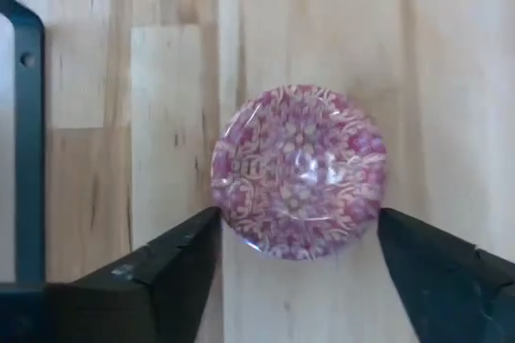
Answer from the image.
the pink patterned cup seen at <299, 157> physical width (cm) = 6
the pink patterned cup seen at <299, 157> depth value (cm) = 10
